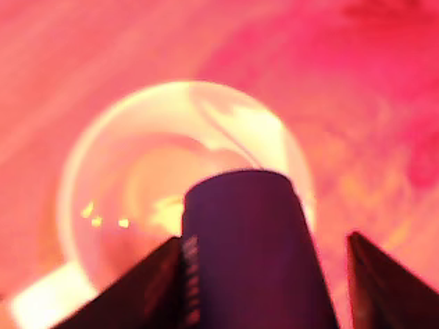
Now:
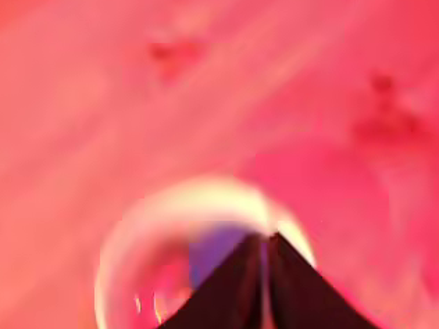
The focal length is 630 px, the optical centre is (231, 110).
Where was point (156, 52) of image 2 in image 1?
out of view
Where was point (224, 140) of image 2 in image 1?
[199, 14]
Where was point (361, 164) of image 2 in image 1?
[352, 47]
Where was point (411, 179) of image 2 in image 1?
[405, 65]
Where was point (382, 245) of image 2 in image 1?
[368, 136]
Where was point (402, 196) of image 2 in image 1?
[393, 84]
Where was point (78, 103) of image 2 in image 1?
out of view
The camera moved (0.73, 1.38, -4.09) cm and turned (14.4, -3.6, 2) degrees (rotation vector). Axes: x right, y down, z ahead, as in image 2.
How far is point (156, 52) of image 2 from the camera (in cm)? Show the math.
Same point in image 1: out of view, so can't triangulate
Depth by eye ≈ 37.2 cm
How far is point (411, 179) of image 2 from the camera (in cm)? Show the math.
Same point in image 1: (405, 65)
Lens distortion: small
Corrected for the turn = (405, 65) rotated by (-14.4, 3.6, -2) degrees = (452, 218)
Shift in x = 452 − 411 = 41 px
Pixels from centre = 452 − 231 = 221 px
Depth = (focal length × move right − pixels from centre × move ahead) ÷ shift = (630 × 0.73 − 221 × (-4.09)) ÷ 41 = (459.9 − (-903.89)) ÷ 41 = 1363.79 ÷ 41 = 33.3 cm
